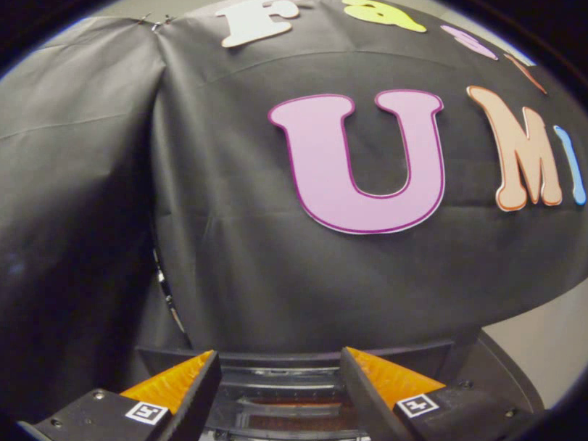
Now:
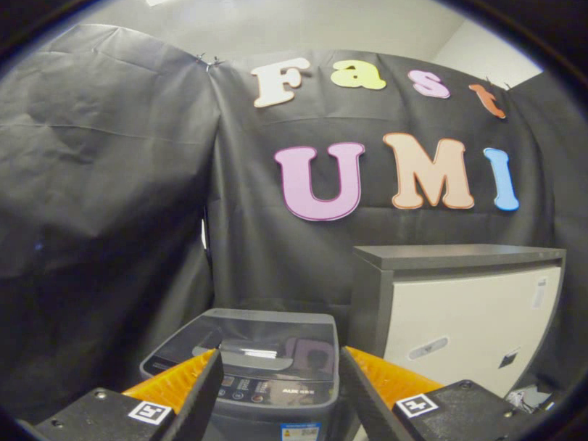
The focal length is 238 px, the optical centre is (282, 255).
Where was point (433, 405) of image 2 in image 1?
on the gripper
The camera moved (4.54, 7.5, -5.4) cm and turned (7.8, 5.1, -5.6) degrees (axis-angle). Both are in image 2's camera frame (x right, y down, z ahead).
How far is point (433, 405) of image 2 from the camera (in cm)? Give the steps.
Same point in image 1: it moves with the camera, so can't triangulate
Depth by eye ≈ 5.7 cm
